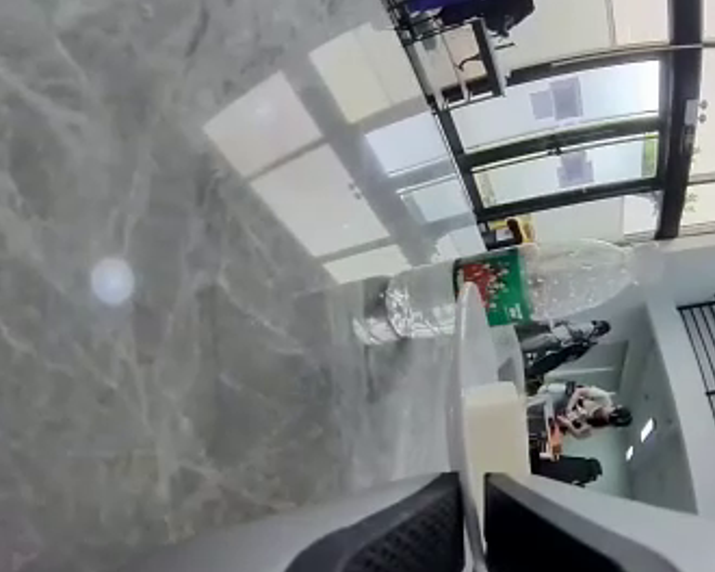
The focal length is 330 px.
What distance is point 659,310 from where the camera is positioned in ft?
11.595

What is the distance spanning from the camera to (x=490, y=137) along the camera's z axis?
128.92 inches

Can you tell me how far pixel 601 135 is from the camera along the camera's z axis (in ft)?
9.028

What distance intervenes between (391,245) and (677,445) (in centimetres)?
513.3

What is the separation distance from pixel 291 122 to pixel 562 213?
4.316 m

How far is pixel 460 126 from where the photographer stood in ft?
10.824

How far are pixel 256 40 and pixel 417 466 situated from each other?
37.7 cm

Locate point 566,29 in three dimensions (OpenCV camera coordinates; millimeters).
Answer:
(1690, -2461, 2195)

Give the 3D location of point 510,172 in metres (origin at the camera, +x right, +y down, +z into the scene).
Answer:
(1.717, -1.393, 3.488)

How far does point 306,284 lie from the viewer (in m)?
0.228

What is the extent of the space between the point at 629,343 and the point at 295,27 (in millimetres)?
6331

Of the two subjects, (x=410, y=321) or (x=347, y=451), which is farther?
(x=410, y=321)

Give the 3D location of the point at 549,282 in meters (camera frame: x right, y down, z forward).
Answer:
(0.141, -0.004, 0.216)

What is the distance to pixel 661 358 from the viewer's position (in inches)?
127.04

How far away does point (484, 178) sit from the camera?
365.9 centimetres

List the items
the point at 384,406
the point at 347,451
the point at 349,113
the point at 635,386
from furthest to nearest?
the point at 635,386 → the point at 349,113 → the point at 384,406 → the point at 347,451

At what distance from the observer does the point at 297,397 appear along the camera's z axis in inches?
7.90

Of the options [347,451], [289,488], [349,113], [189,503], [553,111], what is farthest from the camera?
[553,111]

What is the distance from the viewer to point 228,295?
0.591 ft

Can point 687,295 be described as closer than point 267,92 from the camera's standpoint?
No

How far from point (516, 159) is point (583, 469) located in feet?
11.893

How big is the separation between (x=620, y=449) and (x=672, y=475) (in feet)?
4.666
